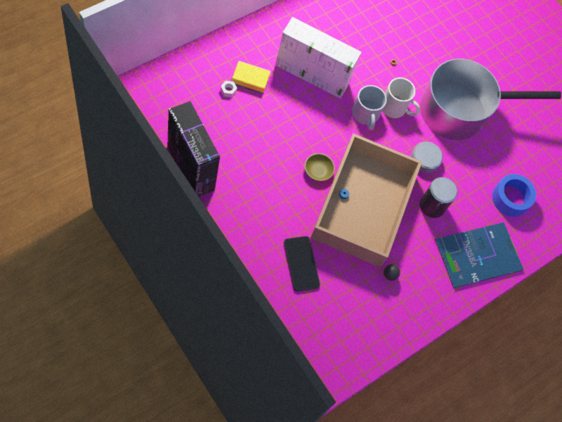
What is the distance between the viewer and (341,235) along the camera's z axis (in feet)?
7.180

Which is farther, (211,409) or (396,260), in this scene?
(211,409)

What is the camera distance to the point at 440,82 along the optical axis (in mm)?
2503

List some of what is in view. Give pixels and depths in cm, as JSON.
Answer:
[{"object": "mug", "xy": [400, 98], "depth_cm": 246.2}, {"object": "book", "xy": [478, 254], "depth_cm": 229.3}]

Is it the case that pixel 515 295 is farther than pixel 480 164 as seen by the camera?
Yes

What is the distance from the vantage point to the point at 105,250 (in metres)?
3.013

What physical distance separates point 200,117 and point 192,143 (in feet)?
0.902

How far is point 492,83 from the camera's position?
241.3cm

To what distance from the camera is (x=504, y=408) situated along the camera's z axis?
2.984 m

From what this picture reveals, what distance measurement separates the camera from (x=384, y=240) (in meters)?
2.280

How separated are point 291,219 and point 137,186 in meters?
0.415

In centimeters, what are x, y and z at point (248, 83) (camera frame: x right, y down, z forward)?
(-9.1, -35.4, 238.4)

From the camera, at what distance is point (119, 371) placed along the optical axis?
2855 mm

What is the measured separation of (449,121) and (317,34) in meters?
0.430

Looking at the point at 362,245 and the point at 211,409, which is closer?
the point at 362,245

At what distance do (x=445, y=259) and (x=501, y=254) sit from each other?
159mm

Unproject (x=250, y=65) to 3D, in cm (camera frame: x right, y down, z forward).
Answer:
(-8.6, -40.7, 240.6)

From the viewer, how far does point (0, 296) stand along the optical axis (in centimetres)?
289.9
